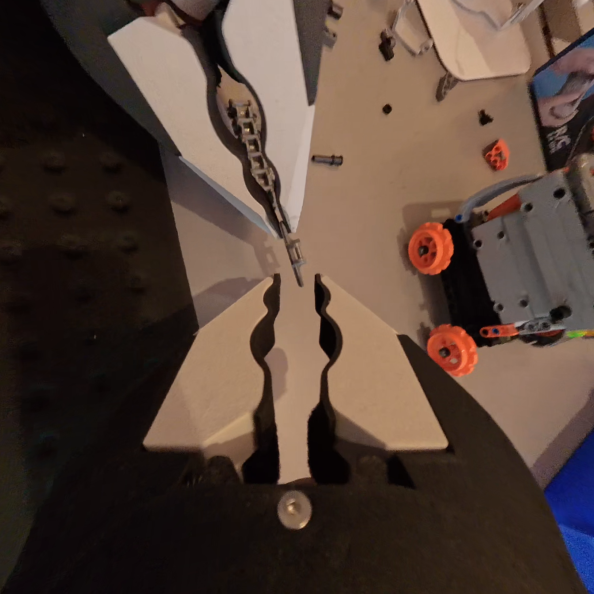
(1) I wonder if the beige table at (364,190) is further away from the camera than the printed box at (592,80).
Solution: No.
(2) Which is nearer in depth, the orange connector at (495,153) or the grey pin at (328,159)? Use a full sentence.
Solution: Between the orange connector at (495,153) and the grey pin at (328,159), the one more in the foreground is the grey pin.
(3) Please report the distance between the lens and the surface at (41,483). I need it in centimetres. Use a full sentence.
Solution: The surface at (41,483) has a depth from the camera of 12.4 cm.
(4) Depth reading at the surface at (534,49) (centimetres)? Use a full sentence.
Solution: From the lens, the surface at (534,49) is about 38.3 cm away.
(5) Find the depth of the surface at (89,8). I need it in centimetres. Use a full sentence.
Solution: From the look of it, the surface at (89,8) is 9.7 cm from the camera.
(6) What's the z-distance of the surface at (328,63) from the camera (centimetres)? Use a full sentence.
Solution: The surface at (328,63) has a depth from the camera of 24.8 cm.
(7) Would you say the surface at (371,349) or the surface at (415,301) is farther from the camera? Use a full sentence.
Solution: Of the two, the surface at (371,349) and the surface at (415,301), the farther is the surface at (415,301).
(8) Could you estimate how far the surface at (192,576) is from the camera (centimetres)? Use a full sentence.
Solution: Looking through the camera, the surface at (192,576) is about 4.1 cm away.
